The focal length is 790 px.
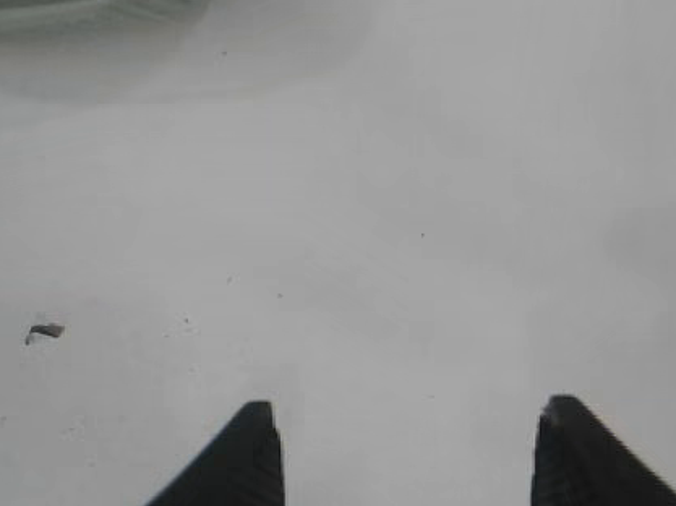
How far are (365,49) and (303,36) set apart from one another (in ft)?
0.07

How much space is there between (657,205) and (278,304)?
5.68 inches

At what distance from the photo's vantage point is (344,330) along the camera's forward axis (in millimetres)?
293

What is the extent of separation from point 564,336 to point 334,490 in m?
0.10

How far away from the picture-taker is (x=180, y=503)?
0.295 ft

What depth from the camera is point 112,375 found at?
298 mm

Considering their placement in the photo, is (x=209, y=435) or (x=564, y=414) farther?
(x=209, y=435)

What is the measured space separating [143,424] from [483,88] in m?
0.17

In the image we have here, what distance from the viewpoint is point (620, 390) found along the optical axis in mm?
293

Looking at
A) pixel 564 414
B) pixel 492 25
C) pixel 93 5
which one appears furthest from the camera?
pixel 492 25

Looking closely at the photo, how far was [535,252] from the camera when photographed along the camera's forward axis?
28.9 centimetres

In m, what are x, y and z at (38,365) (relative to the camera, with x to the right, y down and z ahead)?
(-0.107, 0.040, 0.298)

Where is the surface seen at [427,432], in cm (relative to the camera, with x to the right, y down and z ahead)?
(3.3, 6.7, 29.6)

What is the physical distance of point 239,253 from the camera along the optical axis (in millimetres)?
292

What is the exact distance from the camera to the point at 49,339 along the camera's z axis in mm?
297

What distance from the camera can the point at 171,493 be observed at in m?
0.09

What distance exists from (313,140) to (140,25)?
71 mm

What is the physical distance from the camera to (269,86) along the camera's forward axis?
0.29m

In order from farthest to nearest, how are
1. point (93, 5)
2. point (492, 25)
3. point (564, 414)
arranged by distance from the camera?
point (492, 25), point (93, 5), point (564, 414)

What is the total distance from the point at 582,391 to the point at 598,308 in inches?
1.26

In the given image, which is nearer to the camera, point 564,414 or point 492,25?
point 564,414

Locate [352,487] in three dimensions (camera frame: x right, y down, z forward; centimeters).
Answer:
(0.6, 8.8, 30.0)

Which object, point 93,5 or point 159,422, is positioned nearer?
point 93,5
